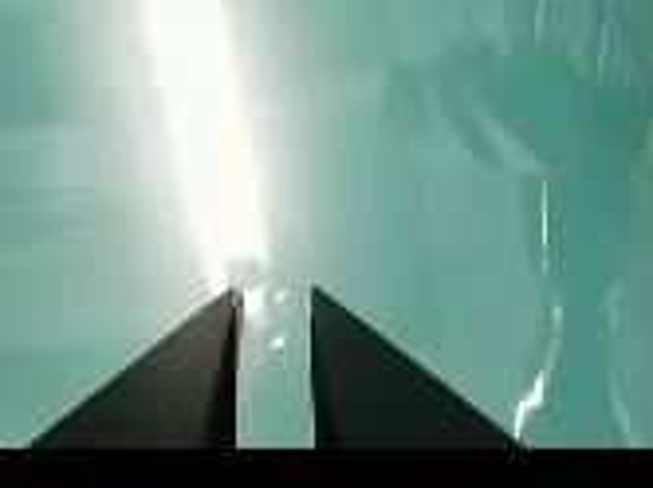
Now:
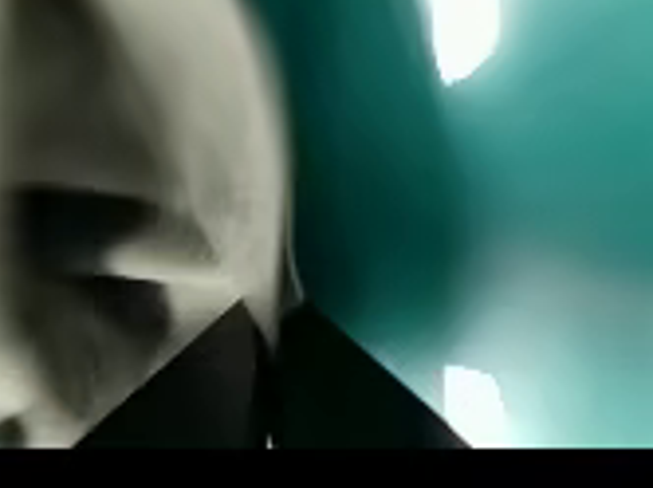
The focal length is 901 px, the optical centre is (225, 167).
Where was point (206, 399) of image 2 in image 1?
on the gripper
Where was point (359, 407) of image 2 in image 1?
on the gripper
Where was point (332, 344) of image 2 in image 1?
on the gripper
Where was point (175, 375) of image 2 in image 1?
on the gripper
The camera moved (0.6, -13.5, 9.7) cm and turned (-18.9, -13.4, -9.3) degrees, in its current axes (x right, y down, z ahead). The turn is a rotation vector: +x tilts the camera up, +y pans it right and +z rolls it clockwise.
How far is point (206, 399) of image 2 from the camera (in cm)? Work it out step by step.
In image 1: it moves with the camera, so can't triangulate
Depth: about 14.1 cm
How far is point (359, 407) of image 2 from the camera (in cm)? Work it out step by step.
In image 1: it moves with the camera, so can't triangulate
Depth: about 13.7 cm
